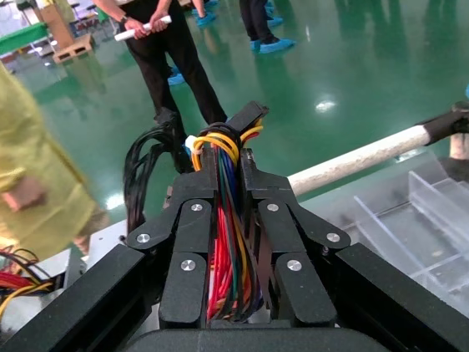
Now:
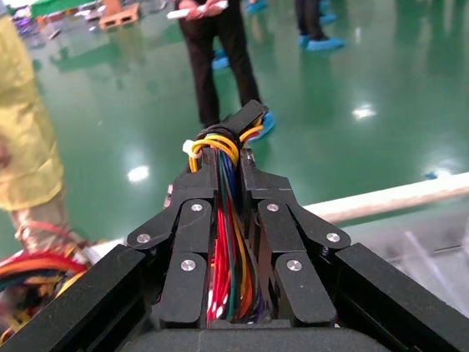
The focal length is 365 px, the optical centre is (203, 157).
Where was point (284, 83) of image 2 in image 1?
[244, 88]
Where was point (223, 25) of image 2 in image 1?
[171, 39]
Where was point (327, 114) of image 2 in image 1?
[288, 111]
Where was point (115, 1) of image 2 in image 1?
[66, 34]
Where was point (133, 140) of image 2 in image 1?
[103, 167]
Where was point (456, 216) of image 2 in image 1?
[400, 175]
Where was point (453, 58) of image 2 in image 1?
[396, 41]
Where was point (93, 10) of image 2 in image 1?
[45, 46]
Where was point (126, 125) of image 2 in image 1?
[94, 154]
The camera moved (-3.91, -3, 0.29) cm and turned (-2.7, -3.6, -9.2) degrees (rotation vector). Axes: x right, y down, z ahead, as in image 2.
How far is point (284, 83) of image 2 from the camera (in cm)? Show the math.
Same point in image 1: (244, 88)
Lens distortion: small
Corrected for the turn = (244, 88) rotated by (2.7, 3.6, 9.2) degrees = (280, 79)
Parallax in x = 280 − 284 = -4 px, too small to triangulate
Depth ≈ 294.7 cm
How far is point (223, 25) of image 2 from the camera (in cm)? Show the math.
Same point in image 1: (171, 39)
Lens distortion: small
Corrected for the turn = (171, 39) rotated by (2.7, 3.6, 9.2) degrees = (215, 18)
Parallax in x = 215 − 223 = -8 px, too small to triangulate
Depth ≈ 192.6 cm
